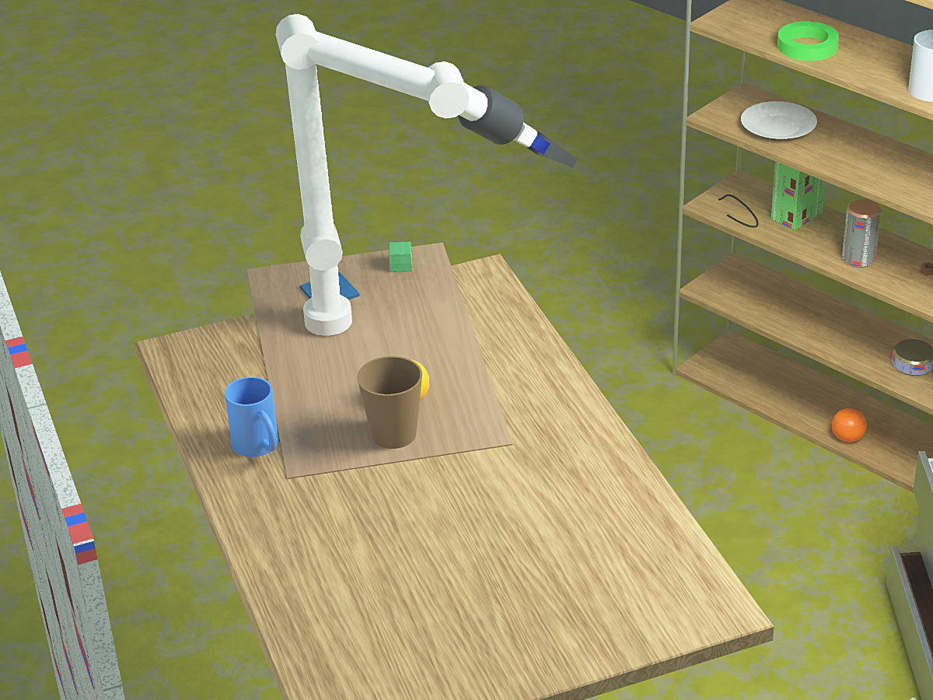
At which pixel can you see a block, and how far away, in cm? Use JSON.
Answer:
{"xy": [400, 257], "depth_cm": 302.5}

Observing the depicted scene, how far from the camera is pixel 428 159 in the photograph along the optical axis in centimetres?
508.1

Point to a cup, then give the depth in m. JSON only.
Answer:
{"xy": [391, 399], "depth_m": 2.625}

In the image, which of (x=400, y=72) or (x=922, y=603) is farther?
(x=922, y=603)

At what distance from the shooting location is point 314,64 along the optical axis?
8.678ft

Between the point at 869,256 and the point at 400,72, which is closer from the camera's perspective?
the point at 400,72

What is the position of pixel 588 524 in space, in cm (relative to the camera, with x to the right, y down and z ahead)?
(16.0, 22.9, 255.6)

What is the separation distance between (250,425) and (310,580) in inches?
10.77

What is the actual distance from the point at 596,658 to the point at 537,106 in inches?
122.19

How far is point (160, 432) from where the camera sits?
4198mm

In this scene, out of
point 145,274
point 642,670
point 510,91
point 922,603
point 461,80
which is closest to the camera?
point 642,670

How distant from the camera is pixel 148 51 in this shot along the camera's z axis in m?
5.619

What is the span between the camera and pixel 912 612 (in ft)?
11.573

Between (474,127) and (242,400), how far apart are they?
1.630 ft

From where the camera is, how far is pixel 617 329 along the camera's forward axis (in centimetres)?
444.9

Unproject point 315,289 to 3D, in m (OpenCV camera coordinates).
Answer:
(-0.223, -0.089, 2.880)

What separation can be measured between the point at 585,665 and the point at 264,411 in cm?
59.5

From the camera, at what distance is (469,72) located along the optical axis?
545.5 cm

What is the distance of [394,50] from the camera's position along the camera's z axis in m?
5.578
